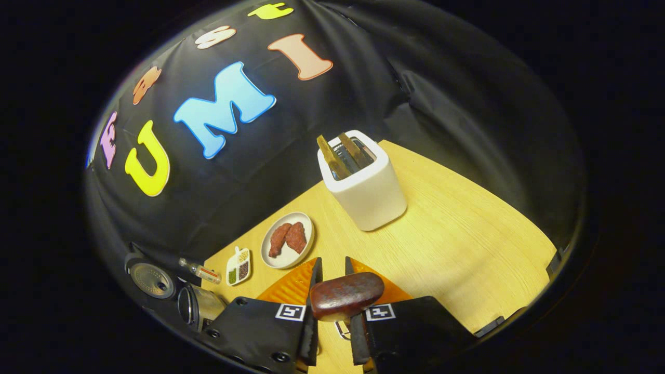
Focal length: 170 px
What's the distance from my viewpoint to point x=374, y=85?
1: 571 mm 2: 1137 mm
1
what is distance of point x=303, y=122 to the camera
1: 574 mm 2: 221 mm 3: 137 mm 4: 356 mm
1
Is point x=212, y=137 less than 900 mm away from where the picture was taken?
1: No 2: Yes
2
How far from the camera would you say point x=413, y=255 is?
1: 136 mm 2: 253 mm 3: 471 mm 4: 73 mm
2
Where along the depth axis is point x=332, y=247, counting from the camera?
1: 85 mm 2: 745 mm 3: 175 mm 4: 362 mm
4
